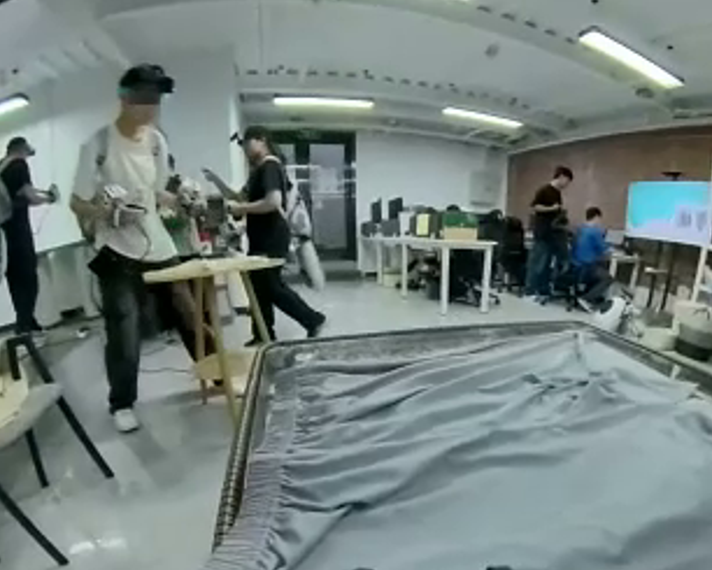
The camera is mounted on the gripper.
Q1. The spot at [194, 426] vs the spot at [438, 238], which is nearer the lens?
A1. The spot at [194, 426]

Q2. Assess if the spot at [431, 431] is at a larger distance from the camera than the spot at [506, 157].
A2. No

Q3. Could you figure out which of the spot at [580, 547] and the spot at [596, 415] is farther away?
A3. The spot at [596, 415]

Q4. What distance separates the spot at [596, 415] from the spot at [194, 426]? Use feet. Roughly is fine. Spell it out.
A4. Six feet

